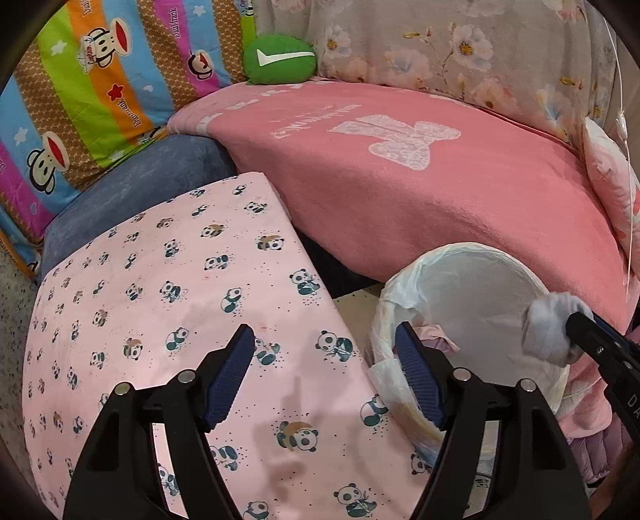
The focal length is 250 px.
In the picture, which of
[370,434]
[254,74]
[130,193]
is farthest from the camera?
[254,74]

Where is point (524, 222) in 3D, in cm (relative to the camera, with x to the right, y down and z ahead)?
(28.6, -5.7, 26.6)

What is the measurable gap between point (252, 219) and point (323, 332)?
202mm

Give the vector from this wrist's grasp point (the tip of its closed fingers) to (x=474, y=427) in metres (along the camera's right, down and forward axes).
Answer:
(0.044, 0.014, -0.080)

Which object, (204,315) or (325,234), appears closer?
(204,315)

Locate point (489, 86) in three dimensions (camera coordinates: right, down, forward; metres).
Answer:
(0.556, -0.598, 0.532)

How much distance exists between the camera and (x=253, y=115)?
56.1 centimetres

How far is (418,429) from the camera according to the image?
0.156 m

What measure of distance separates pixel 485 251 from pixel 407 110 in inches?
19.12

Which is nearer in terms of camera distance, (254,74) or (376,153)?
(376,153)

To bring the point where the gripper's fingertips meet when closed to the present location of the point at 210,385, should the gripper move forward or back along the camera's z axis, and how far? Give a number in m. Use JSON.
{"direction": "back", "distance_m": 0.065}

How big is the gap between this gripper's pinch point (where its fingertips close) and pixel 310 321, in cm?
11.0

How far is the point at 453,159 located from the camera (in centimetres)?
36.8

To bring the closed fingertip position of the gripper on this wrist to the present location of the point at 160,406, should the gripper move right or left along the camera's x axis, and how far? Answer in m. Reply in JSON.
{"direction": "left", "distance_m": 0.053}

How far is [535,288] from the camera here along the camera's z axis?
23.1 centimetres

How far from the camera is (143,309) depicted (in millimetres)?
248

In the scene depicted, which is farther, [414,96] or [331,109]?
[414,96]

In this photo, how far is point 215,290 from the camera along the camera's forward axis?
0.873 feet

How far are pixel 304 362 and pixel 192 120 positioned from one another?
0.878m

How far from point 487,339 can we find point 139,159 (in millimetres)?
1111

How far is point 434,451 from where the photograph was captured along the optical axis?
0.476 feet

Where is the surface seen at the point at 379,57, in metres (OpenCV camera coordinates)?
(0.214, -0.818, 0.715)

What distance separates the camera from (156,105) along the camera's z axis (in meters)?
0.646

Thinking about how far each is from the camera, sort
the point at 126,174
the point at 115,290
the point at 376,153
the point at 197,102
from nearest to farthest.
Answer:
the point at 115,290, the point at 376,153, the point at 126,174, the point at 197,102

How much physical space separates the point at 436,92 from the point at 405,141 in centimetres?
58.1

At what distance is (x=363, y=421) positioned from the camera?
173 millimetres
